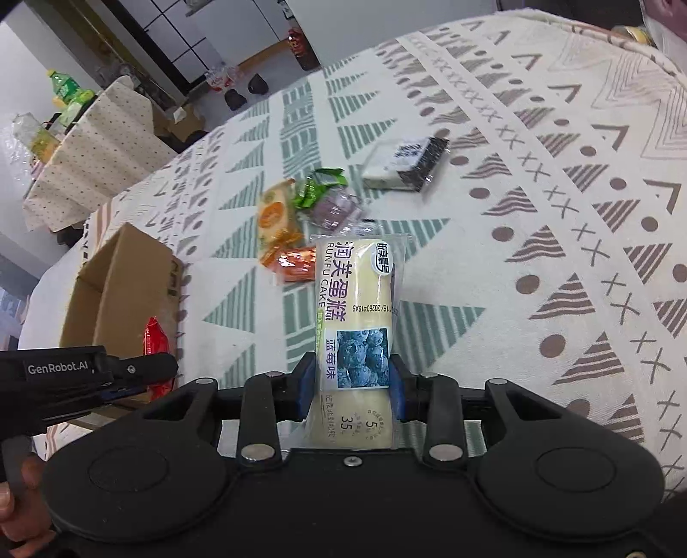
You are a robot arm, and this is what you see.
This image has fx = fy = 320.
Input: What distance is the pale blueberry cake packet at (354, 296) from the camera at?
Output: 14.2 cm
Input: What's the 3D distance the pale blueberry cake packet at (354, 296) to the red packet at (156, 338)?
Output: 14.5 cm
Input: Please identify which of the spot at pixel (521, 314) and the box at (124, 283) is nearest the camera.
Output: the spot at pixel (521, 314)
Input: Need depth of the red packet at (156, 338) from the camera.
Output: 18.7 cm
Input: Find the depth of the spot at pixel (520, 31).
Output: 31.3 cm
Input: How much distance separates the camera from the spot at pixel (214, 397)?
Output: 8.0 cm
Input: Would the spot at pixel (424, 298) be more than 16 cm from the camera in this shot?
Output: yes
